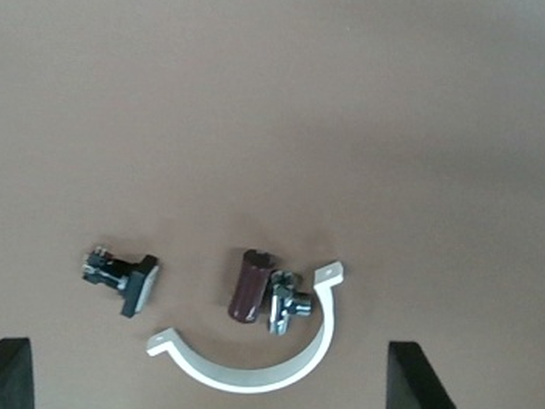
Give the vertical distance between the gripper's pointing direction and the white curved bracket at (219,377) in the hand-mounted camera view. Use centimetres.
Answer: down: 19.5
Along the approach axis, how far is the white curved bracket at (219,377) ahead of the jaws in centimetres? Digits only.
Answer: 39.9
